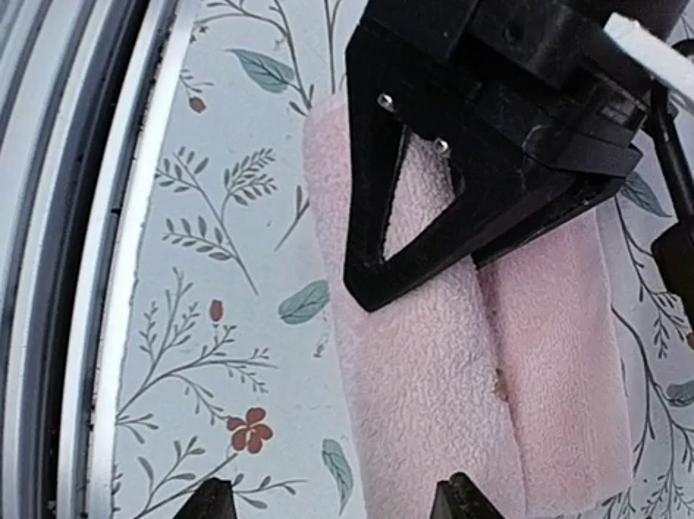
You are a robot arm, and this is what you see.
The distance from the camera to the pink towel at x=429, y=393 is 13.8 cm.
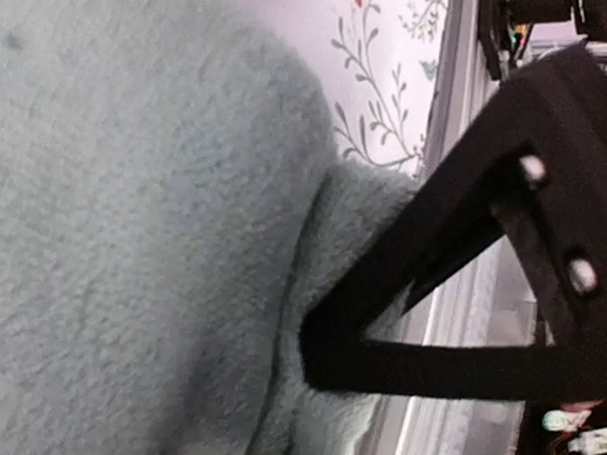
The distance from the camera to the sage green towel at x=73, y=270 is 5.8 cm.
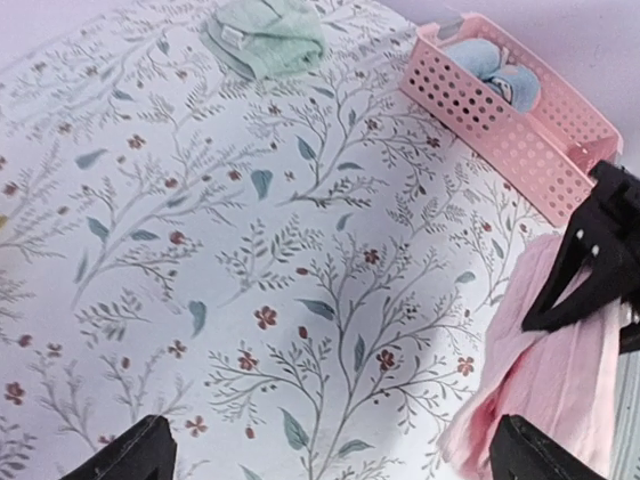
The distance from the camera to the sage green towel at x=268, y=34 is 41.5 cm.
